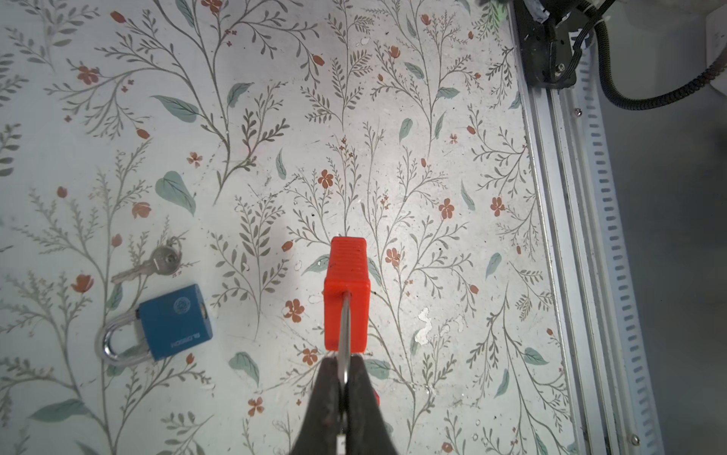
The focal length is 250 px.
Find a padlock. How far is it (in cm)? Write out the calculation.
Position in the image: (172, 316)
Edge pixels: (142, 303), (161, 358)
Size in pixels = √((161 - 142)² + (358 - 303)²) = 58 px
True size ≈ 3.6 cm
Distance = focal length × true size / size in pixels = 250 × 3.6 / 58 = 15.5 cm
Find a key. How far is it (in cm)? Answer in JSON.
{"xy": [163, 264], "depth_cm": 18.1}
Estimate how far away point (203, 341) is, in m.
0.175
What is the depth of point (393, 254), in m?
0.232
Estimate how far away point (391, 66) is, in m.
0.251
